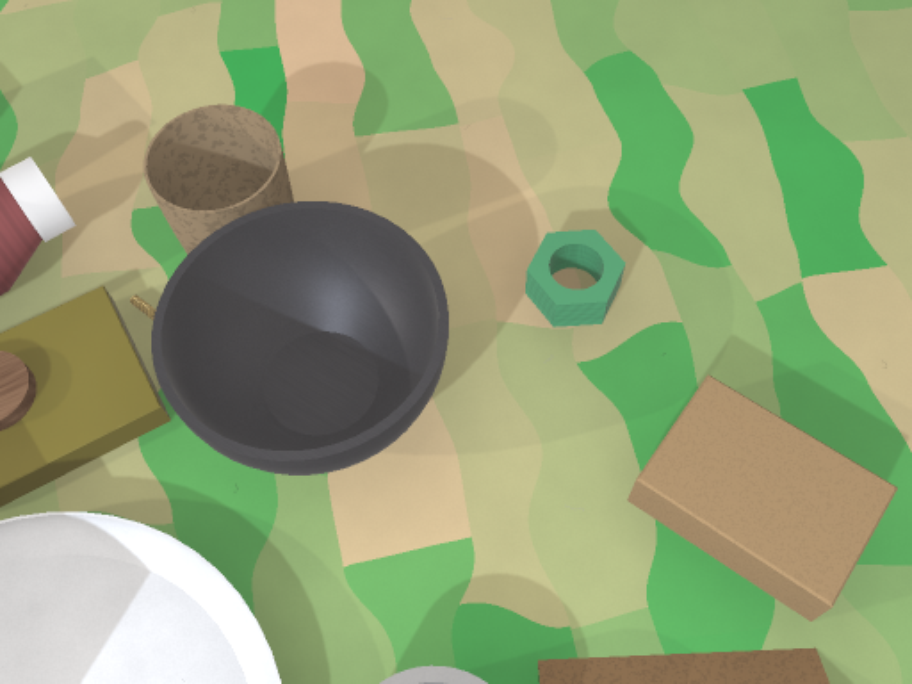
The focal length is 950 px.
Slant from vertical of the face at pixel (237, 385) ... 47 degrees
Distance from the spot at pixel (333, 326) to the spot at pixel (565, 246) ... 9.2 centimetres
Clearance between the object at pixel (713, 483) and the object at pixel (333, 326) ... 7.2 centimetres
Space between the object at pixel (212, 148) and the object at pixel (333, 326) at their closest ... 0.4 centimetres
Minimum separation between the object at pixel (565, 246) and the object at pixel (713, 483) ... 4.5 centimetres
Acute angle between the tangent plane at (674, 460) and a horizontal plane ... 0 degrees
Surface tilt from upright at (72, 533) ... 50 degrees
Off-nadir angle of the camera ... 28 degrees
